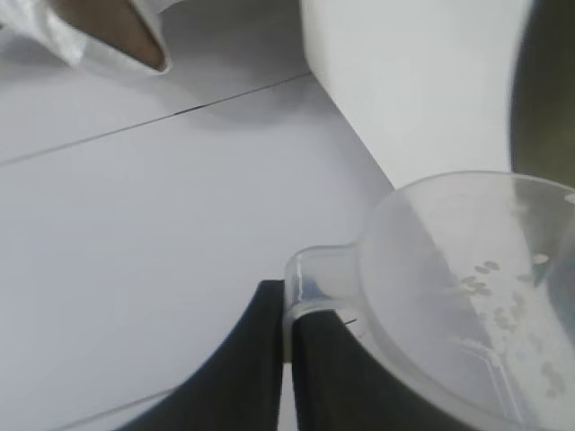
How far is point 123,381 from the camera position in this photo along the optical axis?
1.708 ft

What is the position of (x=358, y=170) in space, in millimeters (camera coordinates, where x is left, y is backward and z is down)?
(-97, -692, -50)

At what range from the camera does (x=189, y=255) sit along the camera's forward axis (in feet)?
2.01

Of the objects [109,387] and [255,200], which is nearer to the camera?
[109,387]

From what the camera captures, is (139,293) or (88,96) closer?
(139,293)

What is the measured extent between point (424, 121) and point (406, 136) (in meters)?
0.04

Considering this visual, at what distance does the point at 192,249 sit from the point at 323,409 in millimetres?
571

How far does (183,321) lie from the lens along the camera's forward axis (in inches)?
21.97

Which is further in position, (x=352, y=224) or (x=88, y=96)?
(x=88, y=96)

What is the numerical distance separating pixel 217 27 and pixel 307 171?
1.317 feet

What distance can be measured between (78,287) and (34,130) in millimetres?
323

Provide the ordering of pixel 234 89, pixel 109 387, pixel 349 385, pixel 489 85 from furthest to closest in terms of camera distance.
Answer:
pixel 234 89, pixel 109 387, pixel 489 85, pixel 349 385

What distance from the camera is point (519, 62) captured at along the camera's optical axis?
0.18 m

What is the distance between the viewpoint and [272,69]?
828 millimetres

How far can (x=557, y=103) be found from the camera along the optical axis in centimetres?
19.8

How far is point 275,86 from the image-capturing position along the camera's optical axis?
2.639 ft

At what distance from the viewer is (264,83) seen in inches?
31.78

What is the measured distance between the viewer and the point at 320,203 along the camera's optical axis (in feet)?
2.16

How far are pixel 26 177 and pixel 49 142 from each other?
73mm

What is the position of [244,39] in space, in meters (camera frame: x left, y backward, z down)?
(0.091, -0.879, -0.310)

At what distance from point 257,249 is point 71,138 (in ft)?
1.23

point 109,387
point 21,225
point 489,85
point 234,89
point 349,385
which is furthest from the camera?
point 234,89

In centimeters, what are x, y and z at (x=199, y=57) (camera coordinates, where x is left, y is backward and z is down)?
(17.2, -85.9, -27.1)
